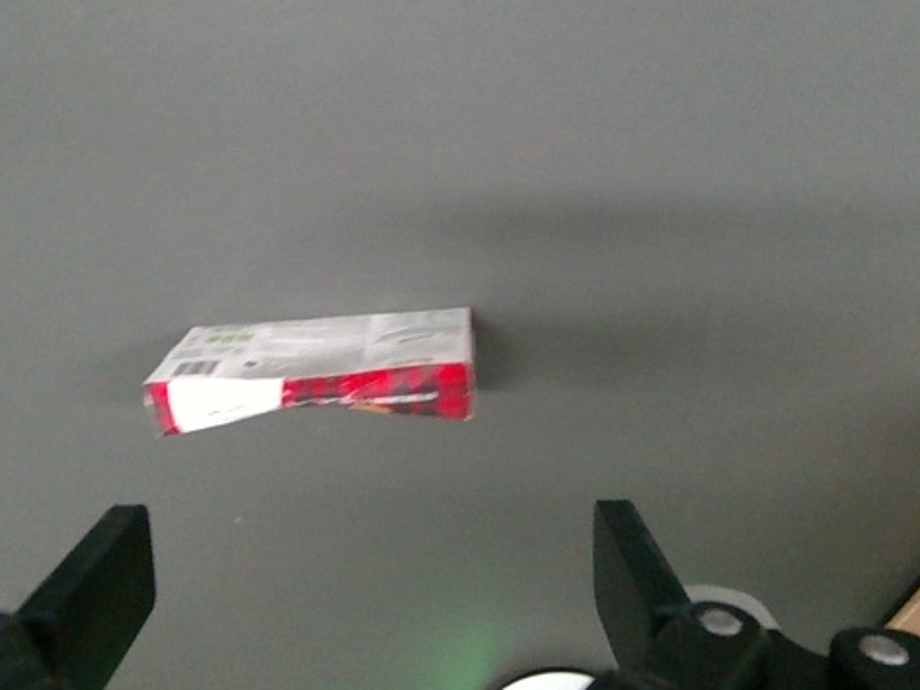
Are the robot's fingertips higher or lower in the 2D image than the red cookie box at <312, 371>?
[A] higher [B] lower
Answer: B
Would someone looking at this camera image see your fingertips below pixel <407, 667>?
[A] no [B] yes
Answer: A
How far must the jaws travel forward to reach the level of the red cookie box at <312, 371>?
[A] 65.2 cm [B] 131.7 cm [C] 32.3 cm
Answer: C
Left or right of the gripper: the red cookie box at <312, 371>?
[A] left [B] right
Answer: A
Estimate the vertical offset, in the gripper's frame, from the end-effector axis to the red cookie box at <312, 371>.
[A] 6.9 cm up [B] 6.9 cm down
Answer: B
